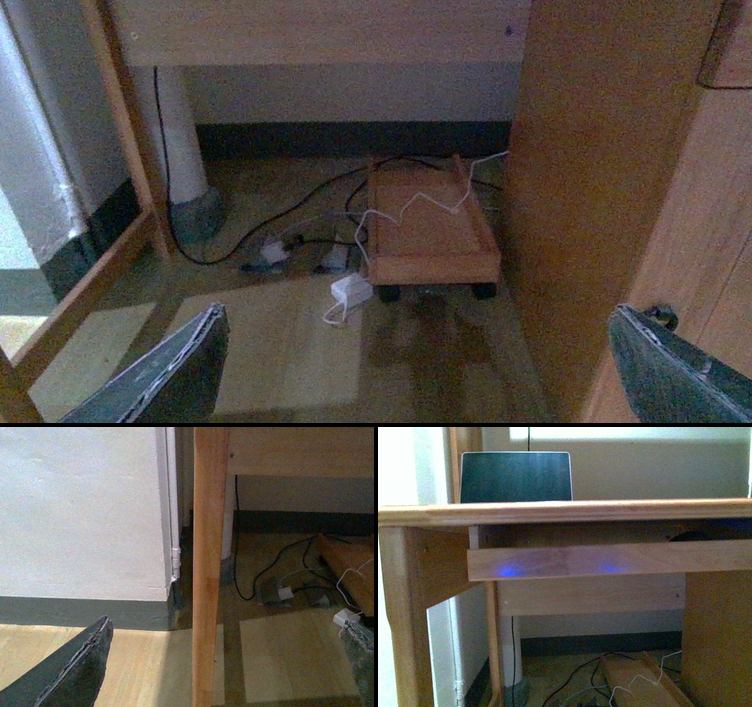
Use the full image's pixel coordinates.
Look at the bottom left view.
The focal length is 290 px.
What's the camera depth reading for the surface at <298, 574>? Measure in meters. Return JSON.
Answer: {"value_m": 1.163}
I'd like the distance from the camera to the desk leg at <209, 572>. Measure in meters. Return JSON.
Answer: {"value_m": 0.421}
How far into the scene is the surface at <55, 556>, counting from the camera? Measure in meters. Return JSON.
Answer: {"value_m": 0.764}
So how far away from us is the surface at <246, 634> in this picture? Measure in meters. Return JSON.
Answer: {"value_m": 0.873}
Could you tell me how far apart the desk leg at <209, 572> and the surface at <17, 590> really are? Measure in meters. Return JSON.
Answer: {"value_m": 0.655}
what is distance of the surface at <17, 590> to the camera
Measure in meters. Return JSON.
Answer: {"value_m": 0.830}
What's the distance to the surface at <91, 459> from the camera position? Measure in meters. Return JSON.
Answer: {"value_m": 0.632}
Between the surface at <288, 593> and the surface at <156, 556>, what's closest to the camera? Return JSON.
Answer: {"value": "surface at <156, 556>"}
